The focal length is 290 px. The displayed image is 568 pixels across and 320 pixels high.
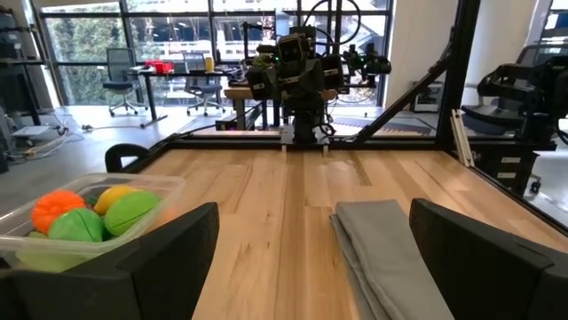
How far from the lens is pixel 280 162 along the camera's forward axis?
26.46 inches

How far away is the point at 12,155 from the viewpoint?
311.2 cm

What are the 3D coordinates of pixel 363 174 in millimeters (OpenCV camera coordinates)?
(160, 24, 602)

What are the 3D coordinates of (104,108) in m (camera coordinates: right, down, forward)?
(-2.976, -0.883, 4.652)

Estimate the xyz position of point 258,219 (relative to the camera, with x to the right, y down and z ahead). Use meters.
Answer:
(-0.044, 0.087, 0.447)

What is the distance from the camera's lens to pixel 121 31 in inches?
170.17

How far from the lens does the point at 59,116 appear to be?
167.99 inches

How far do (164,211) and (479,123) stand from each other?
2897 millimetres

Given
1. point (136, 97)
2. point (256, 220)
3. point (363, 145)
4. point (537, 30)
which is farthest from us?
point (136, 97)

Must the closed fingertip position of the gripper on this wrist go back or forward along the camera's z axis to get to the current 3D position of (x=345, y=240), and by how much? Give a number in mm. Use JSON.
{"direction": "forward", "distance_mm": 263}

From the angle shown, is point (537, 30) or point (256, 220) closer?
point (256, 220)

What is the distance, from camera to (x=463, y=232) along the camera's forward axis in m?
0.077

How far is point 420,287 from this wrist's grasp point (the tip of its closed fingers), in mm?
249

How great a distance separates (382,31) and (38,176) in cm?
470.9

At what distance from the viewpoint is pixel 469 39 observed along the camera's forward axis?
0.644 meters

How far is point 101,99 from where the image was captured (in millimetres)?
4633

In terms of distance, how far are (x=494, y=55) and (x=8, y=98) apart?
5.915m

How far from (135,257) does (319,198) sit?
45.4 centimetres

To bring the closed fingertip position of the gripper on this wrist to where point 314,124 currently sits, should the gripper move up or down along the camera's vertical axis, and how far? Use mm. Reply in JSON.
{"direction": "up", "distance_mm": 117}

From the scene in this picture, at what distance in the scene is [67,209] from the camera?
12.87 inches

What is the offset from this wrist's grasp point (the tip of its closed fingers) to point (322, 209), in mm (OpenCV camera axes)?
(49, 57, 365)

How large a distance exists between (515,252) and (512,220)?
1.587ft

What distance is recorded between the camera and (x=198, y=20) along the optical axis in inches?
167.88

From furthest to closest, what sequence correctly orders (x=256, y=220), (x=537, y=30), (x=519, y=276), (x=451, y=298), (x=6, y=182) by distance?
1. (x=537, y=30)
2. (x=6, y=182)
3. (x=256, y=220)
4. (x=451, y=298)
5. (x=519, y=276)

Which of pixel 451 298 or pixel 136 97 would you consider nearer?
pixel 451 298

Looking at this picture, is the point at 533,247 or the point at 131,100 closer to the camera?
the point at 533,247

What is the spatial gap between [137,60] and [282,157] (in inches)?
183.12
